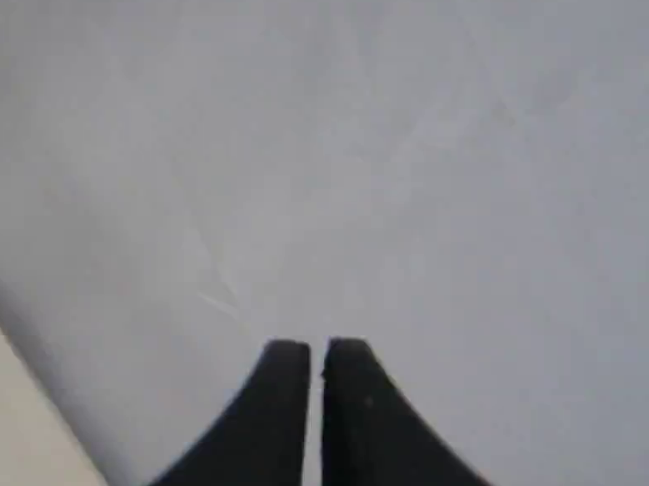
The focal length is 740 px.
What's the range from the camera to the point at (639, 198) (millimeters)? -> about 486 millimeters
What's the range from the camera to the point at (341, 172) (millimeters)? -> about 538 millimeters
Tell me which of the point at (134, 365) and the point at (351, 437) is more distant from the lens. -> the point at (134, 365)
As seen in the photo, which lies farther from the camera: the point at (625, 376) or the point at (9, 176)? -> the point at (9, 176)
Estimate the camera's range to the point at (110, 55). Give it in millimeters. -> about 562 millimeters
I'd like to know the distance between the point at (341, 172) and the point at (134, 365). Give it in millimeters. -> about 261 millimeters
